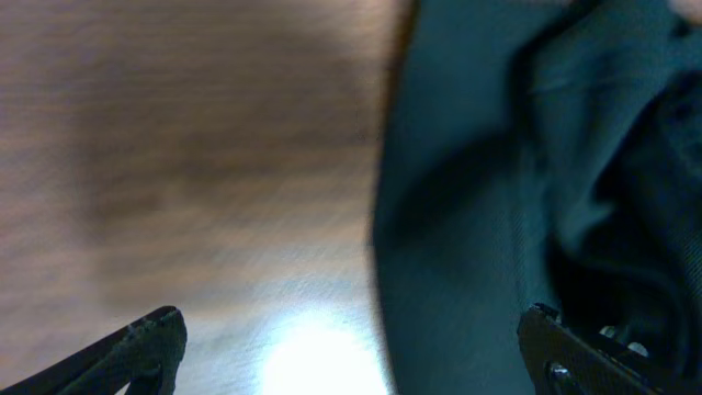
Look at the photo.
[INFO] Euclidean distance point (307, 195) to point (484, 232) (cm): 7.3
[INFO] distance from camera to point (307, 195) (cm): 14.8
[INFO] point (478, 207) camera range (cm): 14.2
[INFO] point (127, 105) camera range (cm): 12.9
[INFO] camera range to point (484, 232) (cm): 14.1
[INFO] viewer distance to point (128, 122) (cm): 12.9
